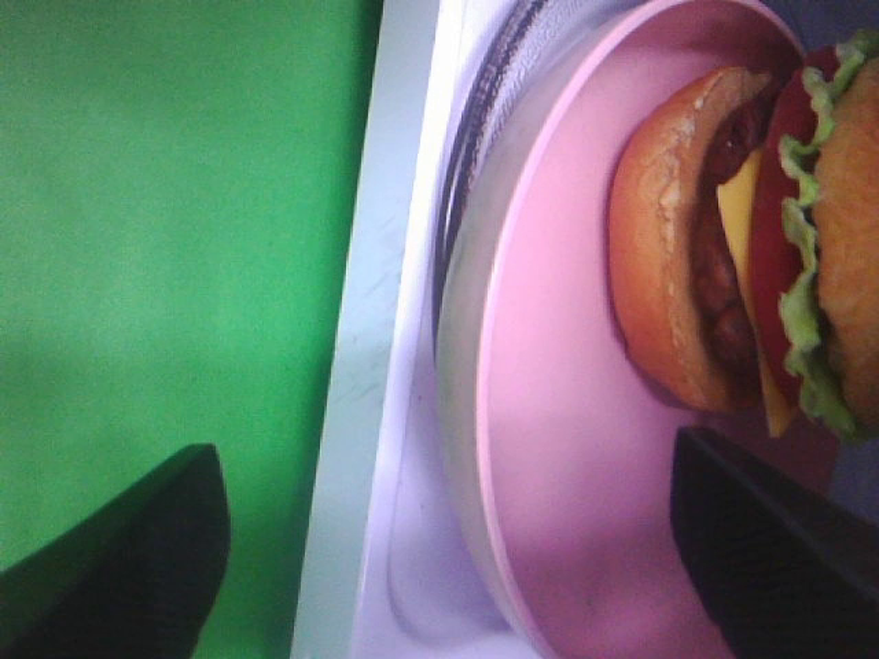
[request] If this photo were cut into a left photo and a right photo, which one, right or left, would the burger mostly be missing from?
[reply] left
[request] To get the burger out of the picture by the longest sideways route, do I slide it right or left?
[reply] left
